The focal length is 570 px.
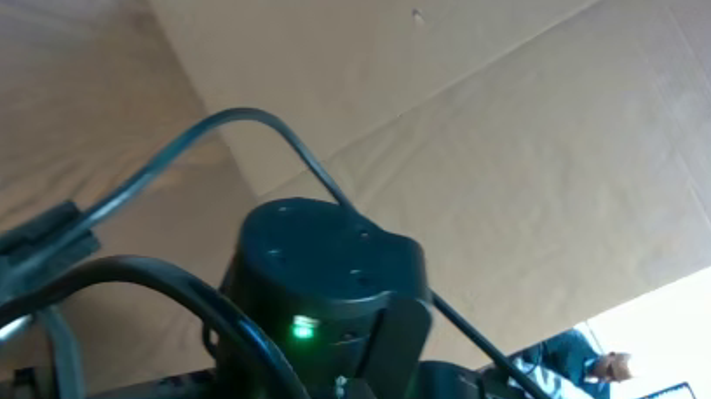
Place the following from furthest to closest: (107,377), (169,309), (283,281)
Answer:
(169,309) → (107,377) → (283,281)

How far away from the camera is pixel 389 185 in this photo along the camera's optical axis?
2.957 ft

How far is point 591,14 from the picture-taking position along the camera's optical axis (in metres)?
0.81

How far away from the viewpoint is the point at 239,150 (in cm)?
93.6

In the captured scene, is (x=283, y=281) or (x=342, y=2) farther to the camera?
(x=342, y=2)

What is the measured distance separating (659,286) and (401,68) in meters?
0.50

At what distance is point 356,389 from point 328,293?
0.275 ft

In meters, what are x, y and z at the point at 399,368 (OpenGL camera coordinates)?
(0.014, -0.056, -0.187)

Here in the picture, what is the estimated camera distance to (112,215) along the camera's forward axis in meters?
0.61

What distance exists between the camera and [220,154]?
0.90 meters

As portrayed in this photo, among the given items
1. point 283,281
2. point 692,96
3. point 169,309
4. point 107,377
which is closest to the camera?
point 283,281

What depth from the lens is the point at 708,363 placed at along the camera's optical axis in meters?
2.39

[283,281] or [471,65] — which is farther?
[471,65]

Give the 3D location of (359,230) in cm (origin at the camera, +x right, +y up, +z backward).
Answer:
(0.1, -1.1, -20.5)

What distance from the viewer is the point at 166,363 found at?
576 mm

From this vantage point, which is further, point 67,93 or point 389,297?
point 67,93

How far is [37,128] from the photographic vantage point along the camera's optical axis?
0.56m

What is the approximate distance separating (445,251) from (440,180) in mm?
113

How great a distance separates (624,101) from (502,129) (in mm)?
168

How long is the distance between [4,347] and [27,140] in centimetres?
22.1

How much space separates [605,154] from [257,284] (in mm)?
777

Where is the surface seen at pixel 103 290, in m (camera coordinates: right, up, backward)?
(-0.249, -0.090, -0.542)

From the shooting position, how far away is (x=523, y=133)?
85.2 cm
